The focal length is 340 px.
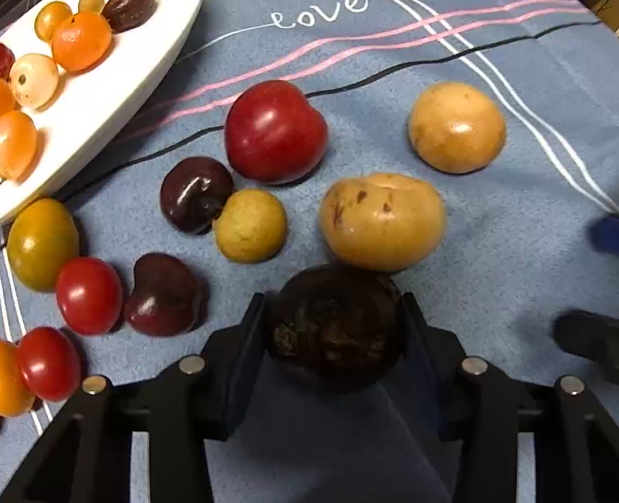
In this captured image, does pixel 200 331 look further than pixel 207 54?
No

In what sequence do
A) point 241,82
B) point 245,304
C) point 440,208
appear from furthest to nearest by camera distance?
point 241,82
point 245,304
point 440,208

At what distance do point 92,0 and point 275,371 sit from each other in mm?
298

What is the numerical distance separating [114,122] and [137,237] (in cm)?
5.2

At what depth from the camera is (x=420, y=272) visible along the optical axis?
12.9 centimetres

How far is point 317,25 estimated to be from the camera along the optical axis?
173 mm

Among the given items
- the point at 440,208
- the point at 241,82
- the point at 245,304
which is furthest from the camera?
the point at 241,82

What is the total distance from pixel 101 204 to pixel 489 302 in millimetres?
182

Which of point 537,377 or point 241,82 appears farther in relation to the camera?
point 241,82

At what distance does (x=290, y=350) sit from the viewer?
4.11 inches

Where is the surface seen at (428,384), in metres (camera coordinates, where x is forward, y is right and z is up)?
(0.078, 0.029, -0.034)

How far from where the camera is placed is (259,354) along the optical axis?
0.344ft

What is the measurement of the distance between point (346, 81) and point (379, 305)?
117 millimetres

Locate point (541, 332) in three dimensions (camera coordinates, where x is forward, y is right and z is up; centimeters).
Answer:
(11.7, 9.6, -3.7)

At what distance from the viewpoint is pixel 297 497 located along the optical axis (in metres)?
0.104

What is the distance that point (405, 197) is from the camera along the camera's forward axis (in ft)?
0.336

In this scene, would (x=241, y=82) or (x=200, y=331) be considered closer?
(x=200, y=331)

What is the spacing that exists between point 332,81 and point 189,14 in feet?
0.282

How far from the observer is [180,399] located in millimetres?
69

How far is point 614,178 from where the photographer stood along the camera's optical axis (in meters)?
0.135

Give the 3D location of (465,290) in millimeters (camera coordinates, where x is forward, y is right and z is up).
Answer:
(126, 62, -17)

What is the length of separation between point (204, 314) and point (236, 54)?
142 millimetres

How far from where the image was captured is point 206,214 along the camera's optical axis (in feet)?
0.425
